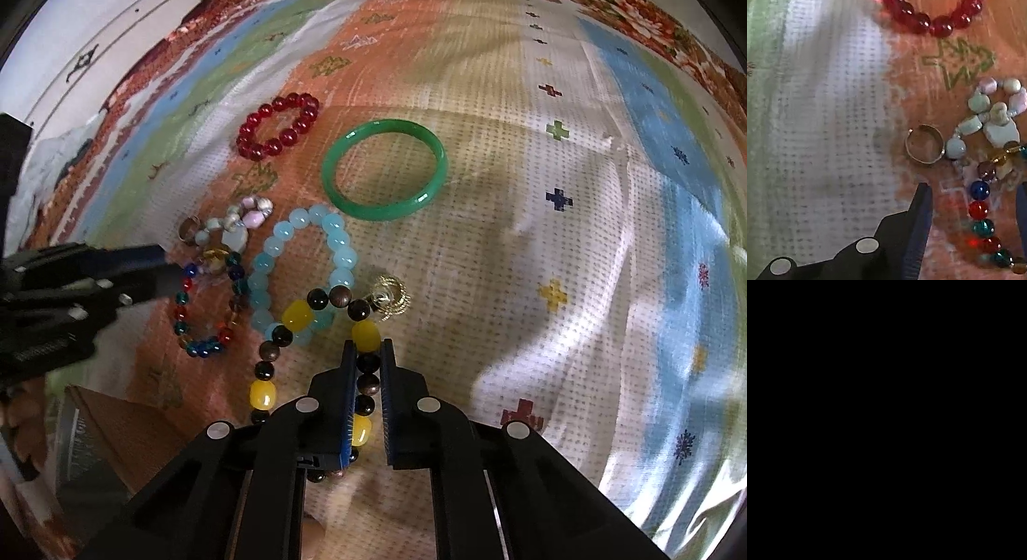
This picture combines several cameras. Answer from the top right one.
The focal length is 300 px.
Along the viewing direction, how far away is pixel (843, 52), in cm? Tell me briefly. The range from the camera to pixel (843, 52) is 16.2 cm.
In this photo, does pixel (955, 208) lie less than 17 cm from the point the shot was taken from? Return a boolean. True
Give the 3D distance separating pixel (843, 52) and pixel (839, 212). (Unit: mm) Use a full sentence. In the real scene, pixel (843, 52) and pixel (839, 212) are separated by 86 mm, point to point.
